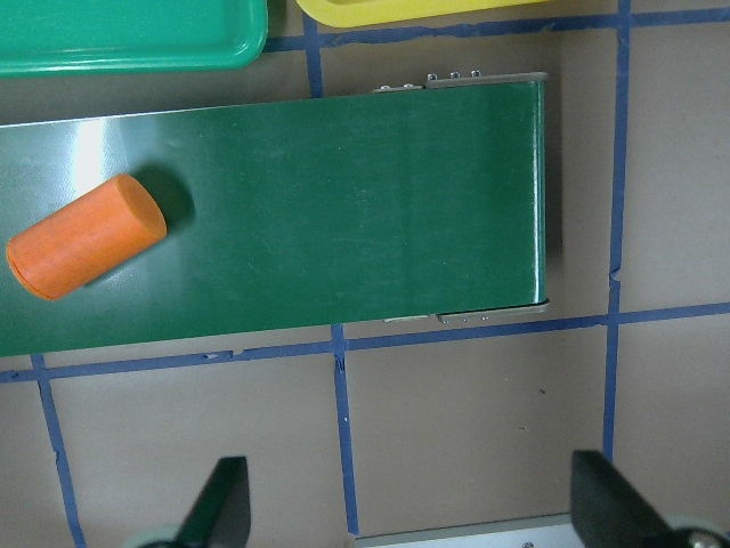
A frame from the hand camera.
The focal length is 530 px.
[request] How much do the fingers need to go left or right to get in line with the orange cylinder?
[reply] left 16.7 cm
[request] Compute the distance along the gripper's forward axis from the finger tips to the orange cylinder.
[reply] 17.4 cm
